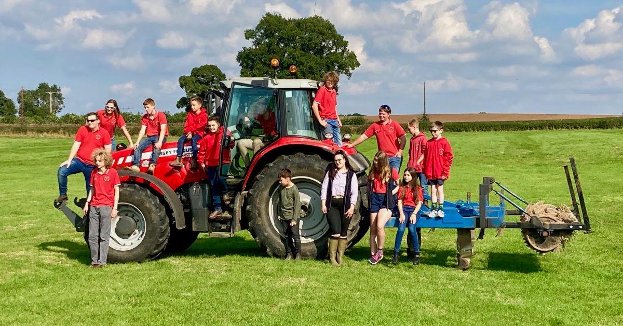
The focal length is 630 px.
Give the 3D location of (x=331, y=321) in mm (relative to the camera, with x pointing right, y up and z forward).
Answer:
(187, -1478, 5844)

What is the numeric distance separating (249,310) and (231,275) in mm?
1559

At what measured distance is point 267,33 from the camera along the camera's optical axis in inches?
2272

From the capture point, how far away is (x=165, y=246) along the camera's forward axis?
9.09m

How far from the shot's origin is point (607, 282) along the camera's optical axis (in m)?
7.50

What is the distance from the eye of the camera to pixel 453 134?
42.9 meters

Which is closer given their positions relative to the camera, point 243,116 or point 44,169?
point 243,116

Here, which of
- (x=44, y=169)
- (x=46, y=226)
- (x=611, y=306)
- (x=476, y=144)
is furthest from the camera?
(x=476, y=144)

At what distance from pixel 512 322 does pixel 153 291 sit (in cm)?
376

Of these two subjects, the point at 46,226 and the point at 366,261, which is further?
the point at 46,226

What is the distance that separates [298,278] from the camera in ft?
24.4

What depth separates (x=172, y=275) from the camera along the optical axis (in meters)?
7.67

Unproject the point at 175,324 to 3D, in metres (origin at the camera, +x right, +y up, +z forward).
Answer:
(-1.25, -1.49, 5.77)

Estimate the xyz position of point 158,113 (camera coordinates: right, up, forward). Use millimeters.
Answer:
(-2335, 755, 9516)

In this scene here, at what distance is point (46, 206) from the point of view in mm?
16391

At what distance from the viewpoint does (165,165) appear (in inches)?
364

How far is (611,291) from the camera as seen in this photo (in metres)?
7.05

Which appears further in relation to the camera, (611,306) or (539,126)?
(539,126)

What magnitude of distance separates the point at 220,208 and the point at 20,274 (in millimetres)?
2684

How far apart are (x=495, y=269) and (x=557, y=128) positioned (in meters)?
39.7

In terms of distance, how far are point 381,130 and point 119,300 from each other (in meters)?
4.68

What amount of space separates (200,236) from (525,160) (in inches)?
869

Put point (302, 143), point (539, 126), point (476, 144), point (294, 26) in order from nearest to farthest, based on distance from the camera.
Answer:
point (302, 143)
point (476, 144)
point (539, 126)
point (294, 26)
